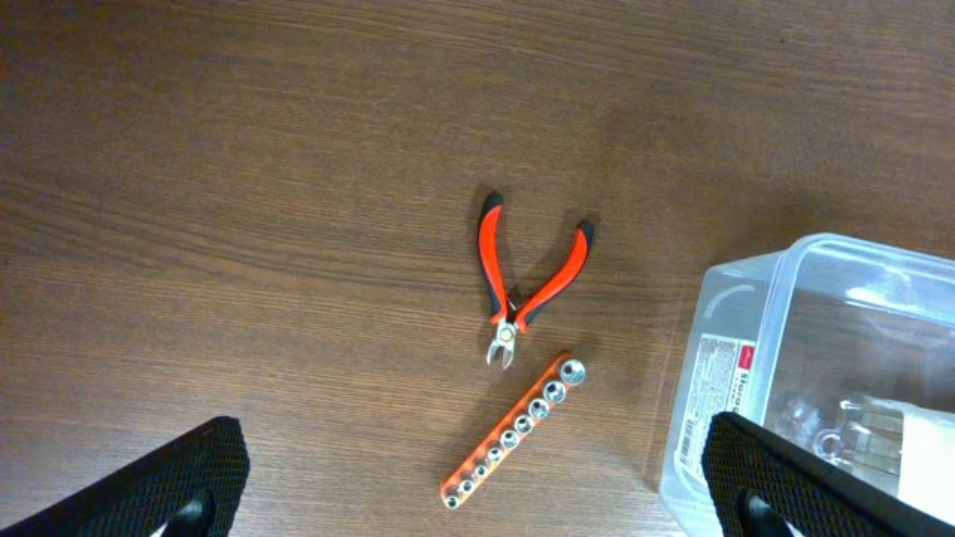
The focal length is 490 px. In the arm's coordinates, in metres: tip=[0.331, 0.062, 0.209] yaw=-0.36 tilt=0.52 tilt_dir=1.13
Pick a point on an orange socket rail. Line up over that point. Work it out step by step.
Orange socket rail: at (561, 378)
Where the gripper would land: (460, 342)
Offset right in the picture ≈ 0.065 m
Offset up in the picture ≈ -0.022 m
Picture right, in the arm's axes = (cos(yaw), sin(yaw)) = (cos(-0.36), sin(-0.36)) = (0.936, -0.352)
Picture up, in the arm's axes = (-sin(yaw), cos(yaw)) = (0.352, 0.936)
Move = offset right × picture right + offset up × picture up = 0.065 × (0.936, -0.352) + (-0.022) × (0.352, 0.936) = (0.053, -0.043) m
Target = tip + move = (0.331, 0.062) + (0.053, -0.043) = (0.384, 0.019) m
Length of the move = √(0.053² + (-0.043)²) = 0.068 m
Lined up before the move (within 0.02 m)? 0.068 ≥ 0.02, so no
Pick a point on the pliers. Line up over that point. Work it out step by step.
Pliers: at (512, 318)
Where the gripper would land: (460, 342)
Offset right in the picture ≈ 0.034 m
Offset up in the picture ≈ 0.016 m
Picture right, in the arm's axes = (cos(yaw), sin(yaw)) = (cos(-0.36), sin(-0.36)) = (0.936, -0.352)
Picture up, in the arm's axes = (-sin(yaw), cos(yaw)) = (0.352, 0.936)
Move = offset right × picture right + offset up × picture up = 0.034 × (0.936, -0.352) + 0.016 × (0.352, 0.936) = (0.037, 0.003) m
Target = tip + move = (0.331, 0.062) + (0.037, 0.003) = (0.368, 0.065) m
Length of the move = √(0.037² + 0.003²) = 0.037 m
Lined up before the move (within 0.02 m)? 0.037 ≥ 0.02, so no
